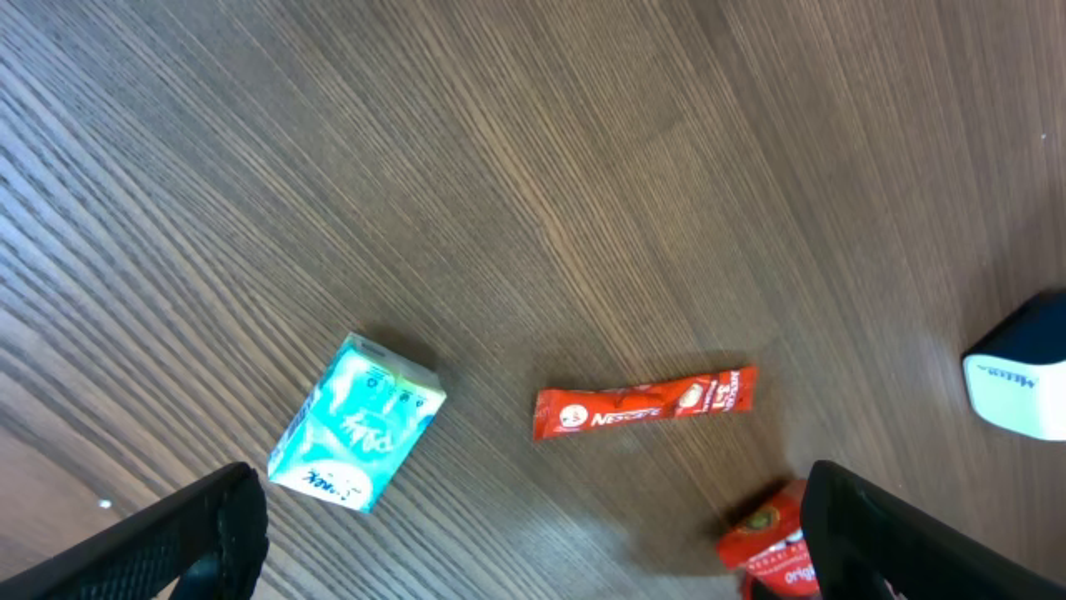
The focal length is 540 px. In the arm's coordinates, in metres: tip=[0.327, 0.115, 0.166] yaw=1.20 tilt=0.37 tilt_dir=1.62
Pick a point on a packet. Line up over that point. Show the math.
Packet: pixel (572, 410)
Where the gripper would land: (405, 263)
Offset right in the image: about 0.083 m
Offset up in the image: about -0.086 m
Image right, in the arm's axes = (cos(yaw), sin(yaw)) = (cos(1.20), sin(1.20)) = (0.362, 0.932)
Image up, in the arm's axes = (-sin(yaw), cos(yaw)) = (-0.932, 0.362)
Move = offset right * image right + offset up * image up = 0.083 * (0.362, 0.932) + (-0.086) * (-0.932, 0.362) = (0.110, 0.046) m
New position = tip + move = (0.327, 0.115) + (0.110, 0.046) = (0.437, 0.161) m
Distance to move = sqrt(0.110^2 + 0.046^2) = 0.119 m
Lined up before the move (within 0.02 m)? 0.119 >= 0.02, so no
